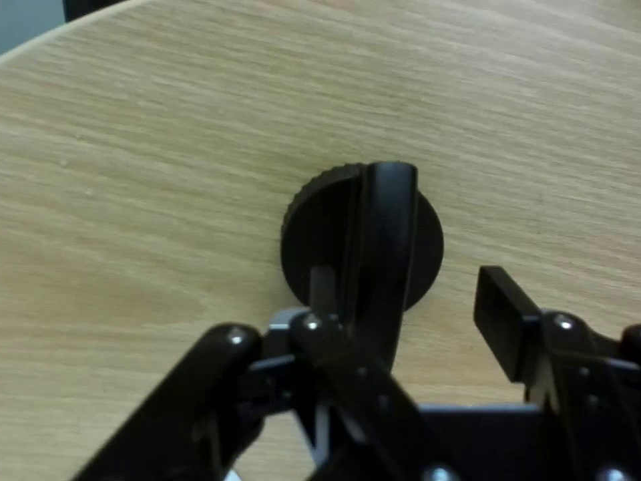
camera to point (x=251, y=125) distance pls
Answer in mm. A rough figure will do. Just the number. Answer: 198
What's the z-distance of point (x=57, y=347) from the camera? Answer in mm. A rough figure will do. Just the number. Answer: 230
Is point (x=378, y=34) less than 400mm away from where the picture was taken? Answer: Yes.
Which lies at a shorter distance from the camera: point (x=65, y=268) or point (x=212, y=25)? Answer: point (x=212, y=25)
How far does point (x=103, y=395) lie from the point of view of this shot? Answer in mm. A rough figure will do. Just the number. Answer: 241
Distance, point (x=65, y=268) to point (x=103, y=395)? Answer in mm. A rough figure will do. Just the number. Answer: 70
